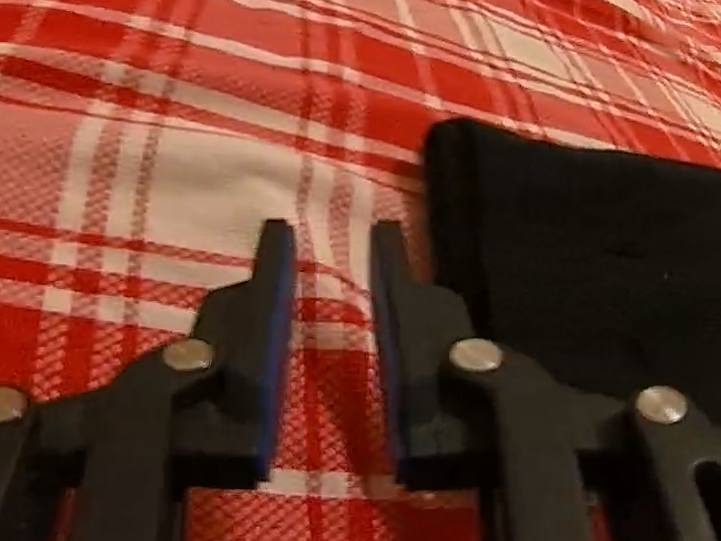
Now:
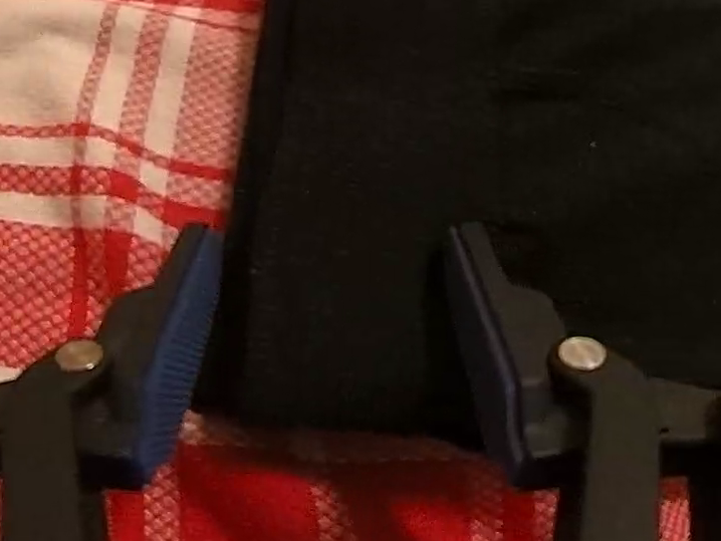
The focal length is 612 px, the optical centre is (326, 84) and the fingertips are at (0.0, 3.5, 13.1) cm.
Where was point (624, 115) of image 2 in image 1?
[656, 266]
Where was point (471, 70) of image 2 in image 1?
[589, 238]
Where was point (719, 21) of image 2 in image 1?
[714, 193]
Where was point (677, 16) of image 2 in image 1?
[690, 190]
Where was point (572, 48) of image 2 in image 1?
[636, 226]
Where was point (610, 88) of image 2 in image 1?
[654, 247]
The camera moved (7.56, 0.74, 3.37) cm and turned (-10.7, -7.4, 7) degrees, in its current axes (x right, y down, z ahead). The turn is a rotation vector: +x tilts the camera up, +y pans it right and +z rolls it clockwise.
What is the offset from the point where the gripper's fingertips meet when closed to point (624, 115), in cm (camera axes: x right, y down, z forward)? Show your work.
Same point in image 1: (656, 266)
Lens distortion: too large to triangulate
Depth: about 14.2 cm
Right of the camera: about 7.6 cm
Down from the camera: about 0.8 cm
Offset = (right, down, depth) - fingertips = (7.6, 0.8, 14.2) - (0.0, 3.5, 13.1) = (7.6, -2.7, 1.1) cm
Between the fingers? no
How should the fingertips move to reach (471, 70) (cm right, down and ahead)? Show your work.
Same point in image 1: (589, 238)
Lens distortion: too large to triangulate
Depth: about 14.5 cm
Right of the camera = (x - centre x) * depth / focal length = (471 - 326) * 14.5 / 612 = 3.4 cm
Down from the camera = (y - centre y) * depth / focal length = (70 - 84) * 14.5 / 612 = -0.3 cm
Offset = (right, down, depth) - fingertips = (3.4, -0.3, 14.5) - (0.0, 3.5, 13.1) = (3.4, -3.8, 1.4) cm
Between the fingers? no
